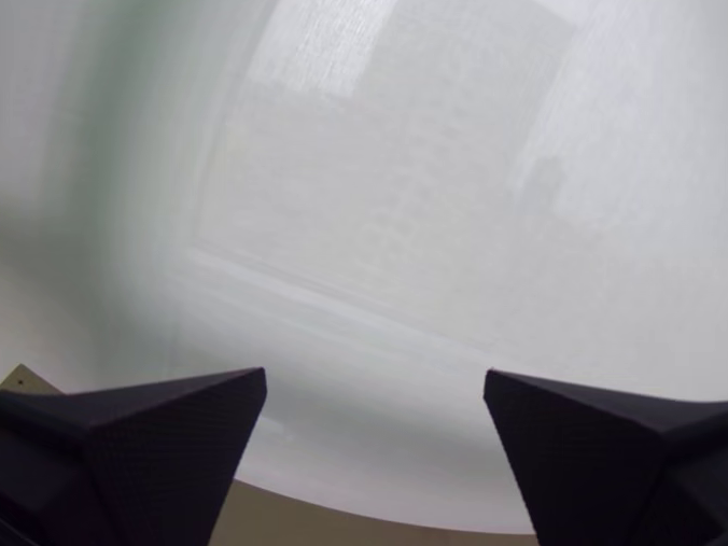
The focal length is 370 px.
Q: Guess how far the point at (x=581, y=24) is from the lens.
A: 8.9 in
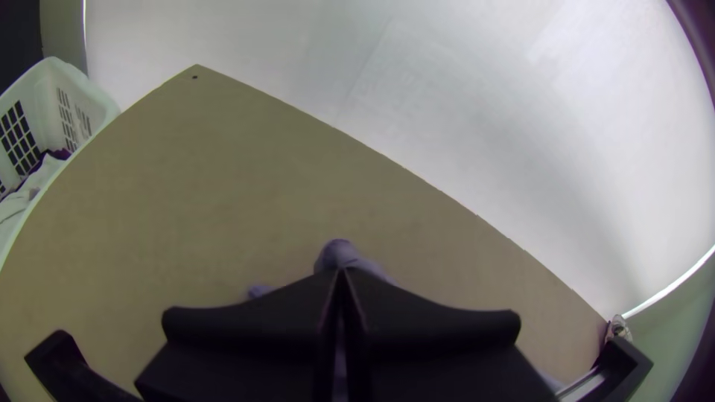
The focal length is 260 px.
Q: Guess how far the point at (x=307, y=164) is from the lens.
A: 8.8 in
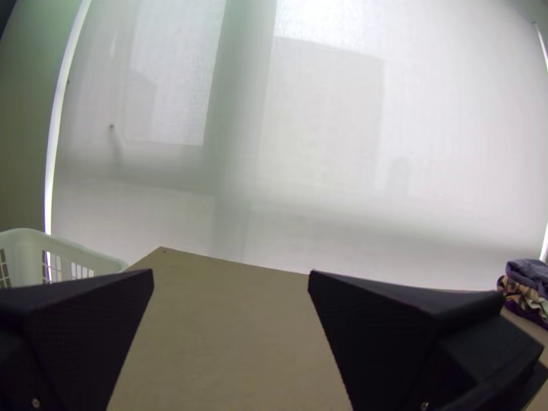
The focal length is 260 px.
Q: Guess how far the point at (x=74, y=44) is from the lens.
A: 20.1 in
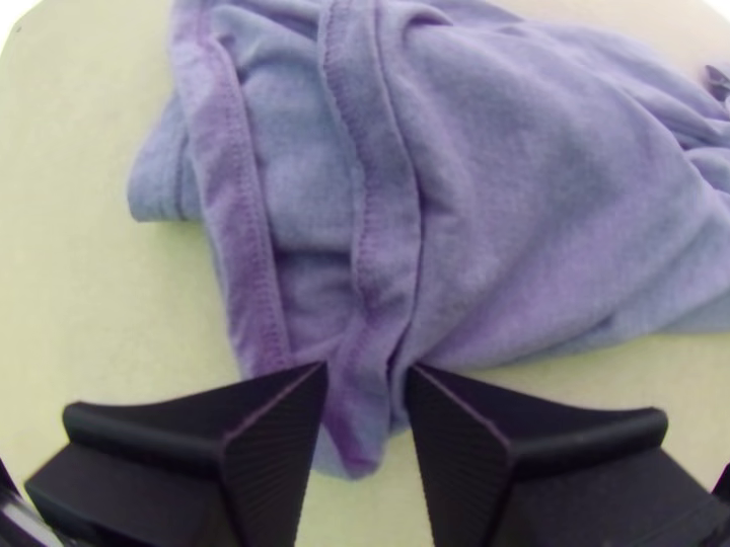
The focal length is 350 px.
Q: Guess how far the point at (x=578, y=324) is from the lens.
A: 4.3 in
